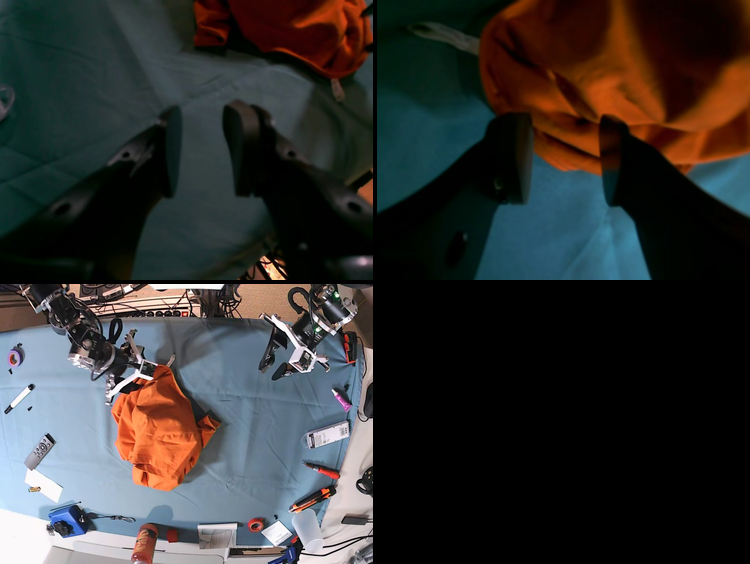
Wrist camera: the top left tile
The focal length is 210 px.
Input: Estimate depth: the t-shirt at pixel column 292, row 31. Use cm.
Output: approximately 24.9 cm
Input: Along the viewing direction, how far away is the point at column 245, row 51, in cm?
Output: approximately 27.6 cm
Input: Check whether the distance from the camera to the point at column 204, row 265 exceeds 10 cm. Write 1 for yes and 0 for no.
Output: 1
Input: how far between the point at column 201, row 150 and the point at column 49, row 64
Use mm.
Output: approximately 225 mm
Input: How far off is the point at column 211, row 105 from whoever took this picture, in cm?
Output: approximately 25.0 cm
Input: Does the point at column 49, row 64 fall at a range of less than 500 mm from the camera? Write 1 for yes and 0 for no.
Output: 1
